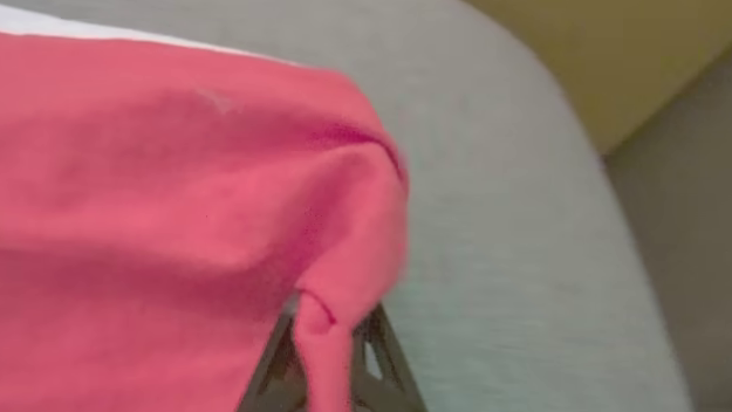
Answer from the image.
What's the camera's distance to the grey cushion at (512,239)? -> Approx. 235 mm
Where along the depth axis is the spot at (614,365), counting from the camera? -> Approx. 216 mm
For the spot at (89,159) and the spot at (496,6), whose distance to the camera is larger? -> The spot at (496,6)
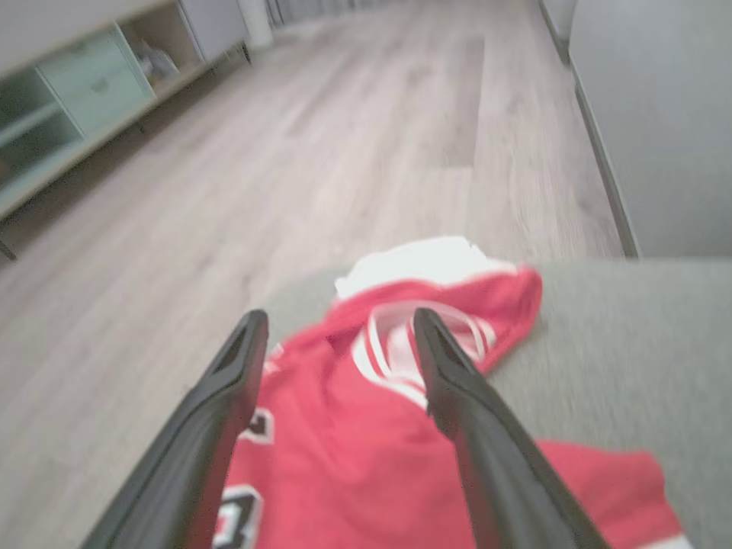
What's the camera's distance to the wooden floor at (309,152)? -> Approx. 1314 mm
Where along the depth axis is the spot at (72,43), counting from the camera? -> Approx. 1344 mm
For the spot at (106,36) and the spot at (160,89), whose distance to the camera is larger? -> The spot at (160,89)
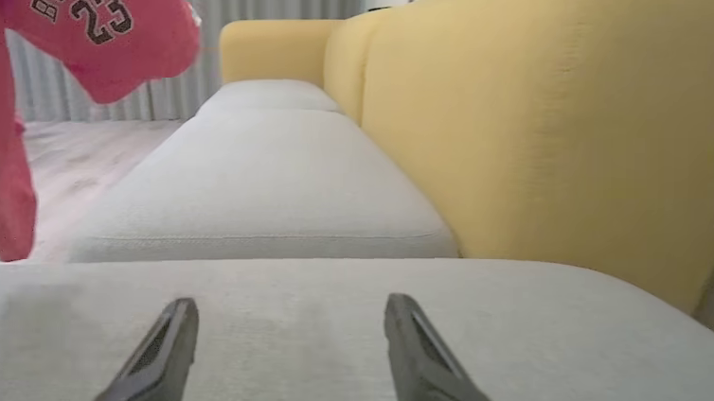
What's the camera's distance to the spot at (129,148)? -> Approx. 2565 mm
Where along the depth axis is the spot at (596,10), counting from the camera? -> Approx. 572 mm
